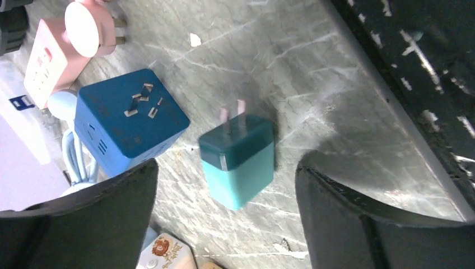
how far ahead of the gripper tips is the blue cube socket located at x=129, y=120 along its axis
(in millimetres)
About 34 mm.
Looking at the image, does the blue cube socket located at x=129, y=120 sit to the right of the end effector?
No.
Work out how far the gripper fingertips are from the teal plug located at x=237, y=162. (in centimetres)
About 2.0 cm.
